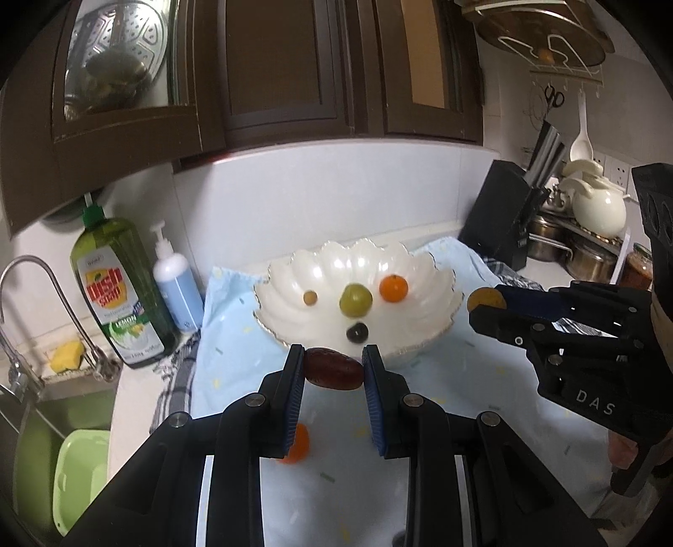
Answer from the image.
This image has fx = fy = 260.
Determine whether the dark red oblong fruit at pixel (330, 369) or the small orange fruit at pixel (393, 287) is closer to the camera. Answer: Going with the dark red oblong fruit.
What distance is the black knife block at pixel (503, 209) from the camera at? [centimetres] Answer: I'd estimate 42.8cm.
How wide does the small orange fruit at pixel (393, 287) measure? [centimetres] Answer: 4.6cm or so.
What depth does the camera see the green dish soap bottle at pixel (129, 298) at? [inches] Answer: I'd estimate 10.5in.
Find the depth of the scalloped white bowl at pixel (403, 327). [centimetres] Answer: The depth is 35.5cm.
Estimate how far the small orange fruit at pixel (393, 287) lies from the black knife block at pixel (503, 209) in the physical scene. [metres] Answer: 0.301m or so.
